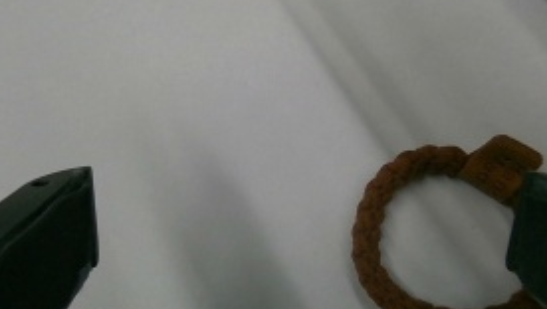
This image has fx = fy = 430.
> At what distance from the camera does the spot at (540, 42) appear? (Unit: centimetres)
approx. 13.4 cm
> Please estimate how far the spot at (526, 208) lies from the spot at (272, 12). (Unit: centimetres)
approx. 10.0 cm
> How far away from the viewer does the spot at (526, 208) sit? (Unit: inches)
approx. 3.4 in
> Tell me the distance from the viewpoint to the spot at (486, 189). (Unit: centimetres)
approx. 12.1 cm
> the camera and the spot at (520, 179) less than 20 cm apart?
yes
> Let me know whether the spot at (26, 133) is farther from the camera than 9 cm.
yes
